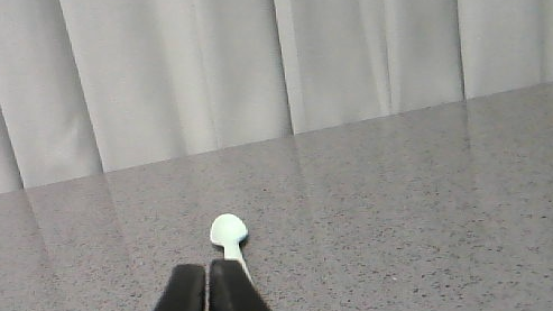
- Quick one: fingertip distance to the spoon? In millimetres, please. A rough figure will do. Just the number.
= 363
